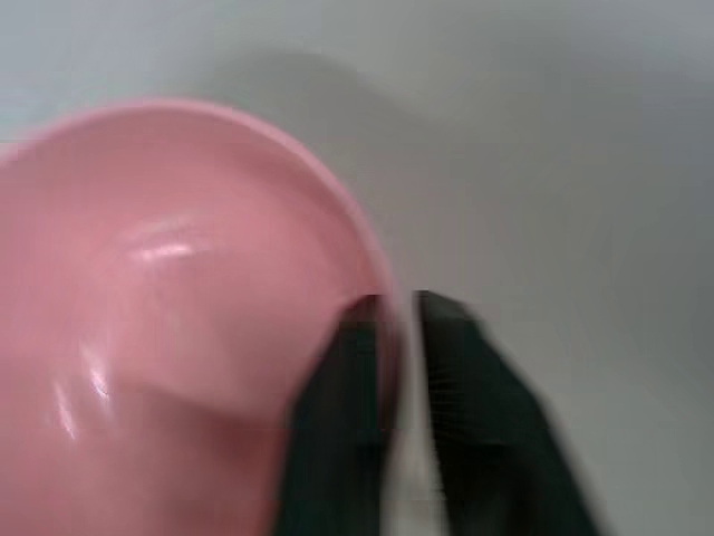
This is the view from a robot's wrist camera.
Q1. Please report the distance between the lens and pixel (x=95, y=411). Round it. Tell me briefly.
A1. Estimated at 6 inches.

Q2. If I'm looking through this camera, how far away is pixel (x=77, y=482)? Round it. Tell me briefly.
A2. About 5 inches from the camera.

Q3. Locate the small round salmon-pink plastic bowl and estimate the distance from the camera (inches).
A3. (x=169, y=324), 5 inches

